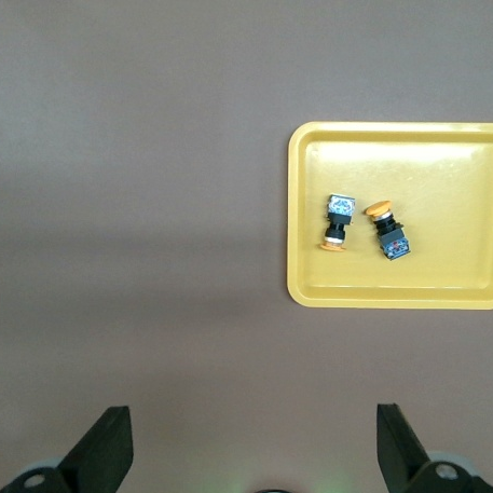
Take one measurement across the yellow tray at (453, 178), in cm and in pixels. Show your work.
Real size ~ 26.3 cm
Opposite edges: (408, 307), (409, 123)
Size in the image = sqrt((409 - 408)**2 + (307 - 123)**2) = 184 px
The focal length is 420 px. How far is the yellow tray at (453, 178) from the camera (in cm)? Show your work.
Depth = focal length * real size / size in the image = 420 * 26.3 / 184 = 60.0 cm
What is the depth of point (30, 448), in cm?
71.7
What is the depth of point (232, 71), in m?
0.583
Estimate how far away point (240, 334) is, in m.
0.663
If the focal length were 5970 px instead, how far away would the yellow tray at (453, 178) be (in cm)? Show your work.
Depth = focal length * real size / size in the image = 5970 * 26.3 / 184 = 853.3 cm
